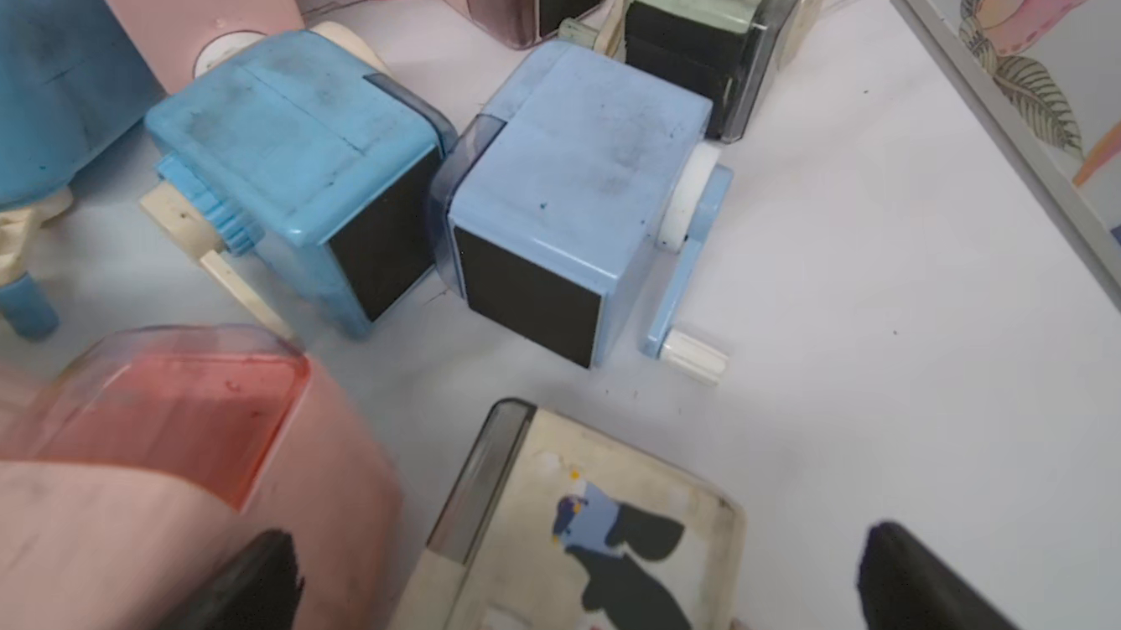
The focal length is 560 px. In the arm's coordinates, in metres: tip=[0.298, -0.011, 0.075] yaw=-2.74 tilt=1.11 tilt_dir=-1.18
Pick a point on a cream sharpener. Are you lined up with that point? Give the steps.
Cream sharpener: at (568, 598)
Going straight down, the gripper lands at: (570, 590)
Offset right in the image: about 0.000 m
Offset up in the image: about -0.002 m
Image right, in the arm's axes = (cos(yaw), sin(yaw)) = (cos(-2.74), sin(-2.74)) = (-0.920, -0.391)
Image up, in the arm's axes = (-sin(yaw), cos(yaw)) = (0.391, -0.920)
Move = offset right * image right + offset up * image up = 0.000 * (-0.920, -0.391) + (-0.002) * (0.391, -0.920) = (-0.001, 0.002) m
Goal = tip + move = (0.298, -0.011) + (-0.001, 0.002) = (0.297, -0.009) m
Length of the move = sqrt((-0.001)^2 + 0.002^2) = 0.002 m
Lined up (within 0.02 m)? 0.002 < 0.02, so yes
